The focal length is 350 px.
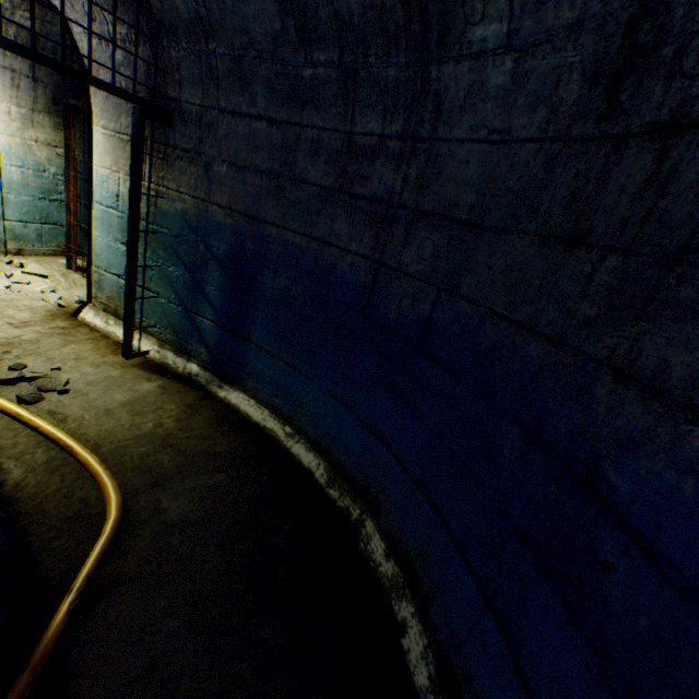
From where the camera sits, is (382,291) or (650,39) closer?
(650,39)

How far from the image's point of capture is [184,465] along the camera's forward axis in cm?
235

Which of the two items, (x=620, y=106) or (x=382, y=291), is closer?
(x=620, y=106)

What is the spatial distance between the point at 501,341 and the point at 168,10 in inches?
123

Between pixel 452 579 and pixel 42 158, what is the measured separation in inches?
247

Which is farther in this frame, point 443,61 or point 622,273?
point 443,61

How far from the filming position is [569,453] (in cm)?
113

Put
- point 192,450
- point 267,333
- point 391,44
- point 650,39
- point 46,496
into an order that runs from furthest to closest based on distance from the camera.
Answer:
point 267,333, point 192,450, point 46,496, point 391,44, point 650,39

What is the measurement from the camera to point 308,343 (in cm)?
261

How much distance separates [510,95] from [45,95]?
219 inches

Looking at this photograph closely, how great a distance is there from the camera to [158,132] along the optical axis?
9.64 ft

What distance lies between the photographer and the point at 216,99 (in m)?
2.61

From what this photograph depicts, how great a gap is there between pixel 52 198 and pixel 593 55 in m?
6.06

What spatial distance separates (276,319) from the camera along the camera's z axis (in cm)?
277

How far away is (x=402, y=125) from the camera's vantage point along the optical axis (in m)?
1.90

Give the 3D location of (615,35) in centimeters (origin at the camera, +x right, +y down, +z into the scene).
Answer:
(83, -97, 108)

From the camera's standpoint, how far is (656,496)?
0.87 metres

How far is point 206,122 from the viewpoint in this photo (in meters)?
2.71

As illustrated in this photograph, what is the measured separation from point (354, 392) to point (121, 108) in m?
3.19

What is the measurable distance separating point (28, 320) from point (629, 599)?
4.83m

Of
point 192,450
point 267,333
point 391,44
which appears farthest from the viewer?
point 267,333

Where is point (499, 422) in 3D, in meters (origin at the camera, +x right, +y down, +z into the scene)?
(0.61, 0.30, 1.43)

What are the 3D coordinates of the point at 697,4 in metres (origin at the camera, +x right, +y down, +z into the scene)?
(0.90, -0.89, 0.90)
